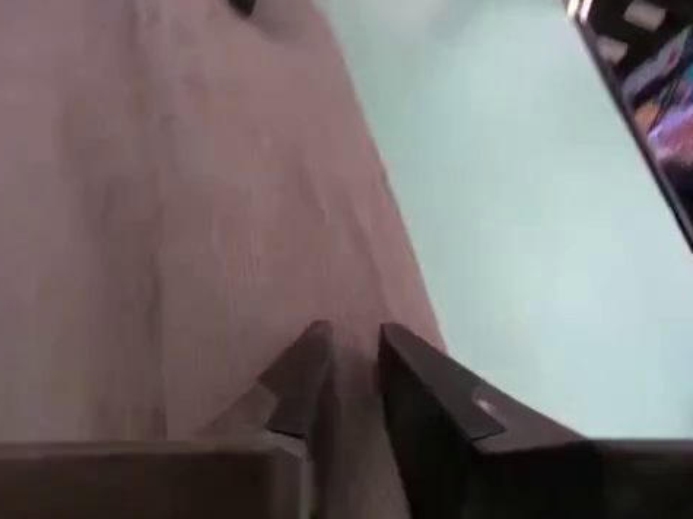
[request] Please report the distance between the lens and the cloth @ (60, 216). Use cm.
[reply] Maybe 13.8 centimeters.
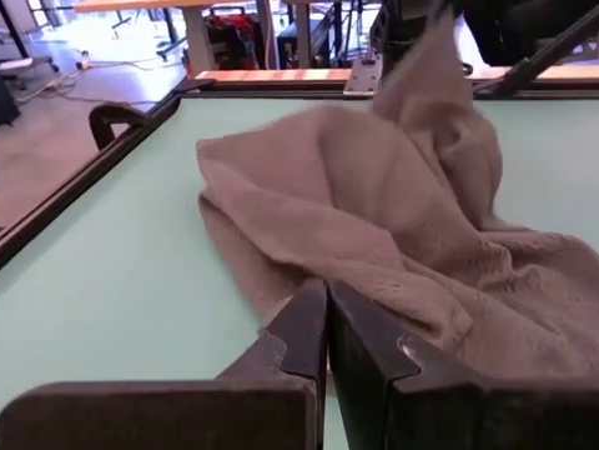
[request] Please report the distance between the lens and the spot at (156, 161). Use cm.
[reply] Maybe 53.9 centimeters.
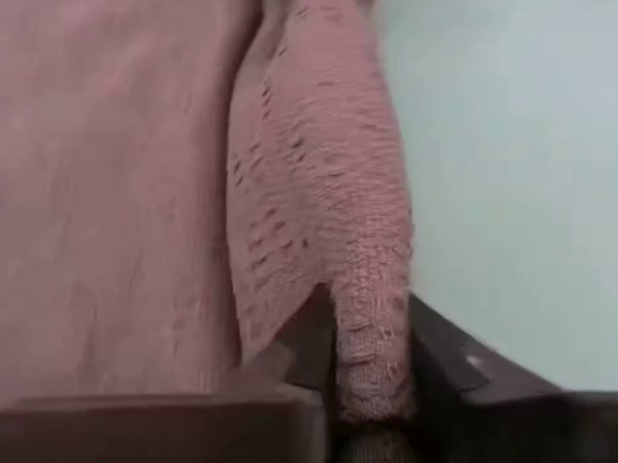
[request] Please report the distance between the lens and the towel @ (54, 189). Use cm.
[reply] Maybe 19.6 centimeters.
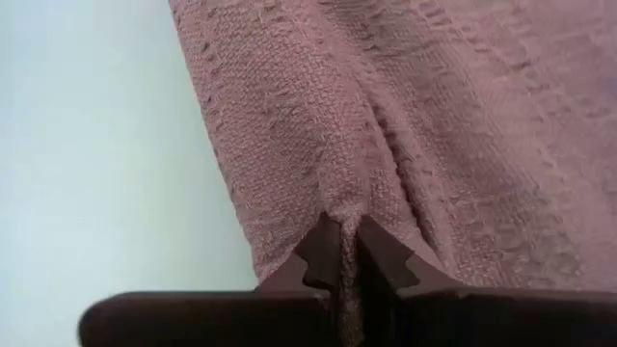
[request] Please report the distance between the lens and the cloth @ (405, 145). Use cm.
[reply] Maybe 12.1 centimeters.
